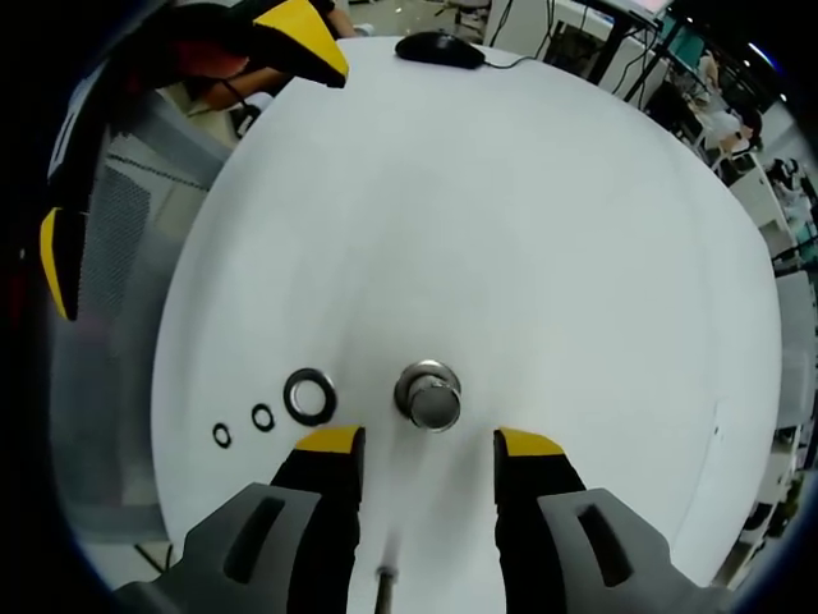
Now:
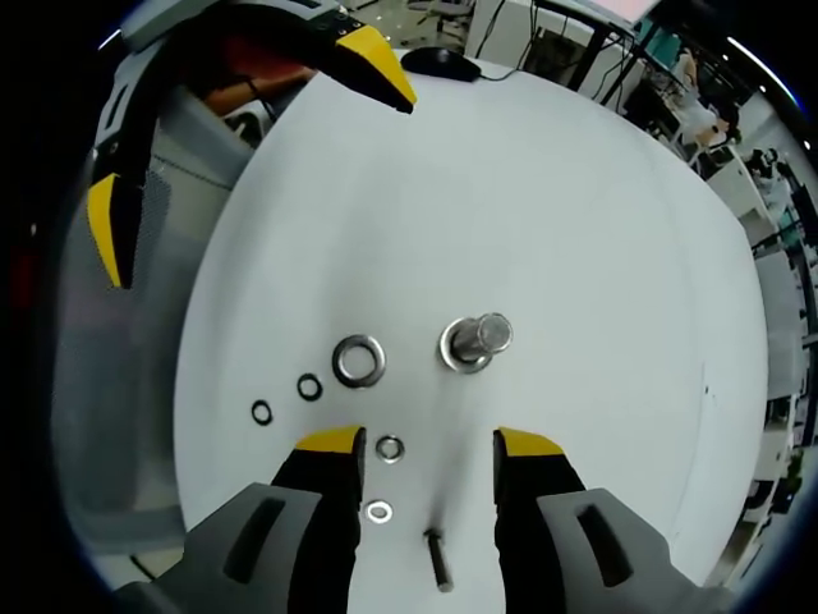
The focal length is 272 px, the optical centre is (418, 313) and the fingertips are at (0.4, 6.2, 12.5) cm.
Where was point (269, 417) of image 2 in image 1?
[228, 440]
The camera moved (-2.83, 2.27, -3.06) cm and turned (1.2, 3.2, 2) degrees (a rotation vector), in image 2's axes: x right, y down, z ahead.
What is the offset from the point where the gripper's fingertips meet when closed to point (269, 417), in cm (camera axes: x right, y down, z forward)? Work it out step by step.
Match in image 1: (228, 440)
Lens distortion: too large to triangulate
Depth by eye ≈ 16.0 cm
Right of the camera ≈ -10.5 cm
Down from the camera ≈ 7.3 cm
From the fingertips = (right, down, depth) - fingertips = (-10.5, 7.3, 16.0) - (0.4, 6.2, 12.5) = (-10.9, 1.1, 3.5) cm
Between the fingers? no
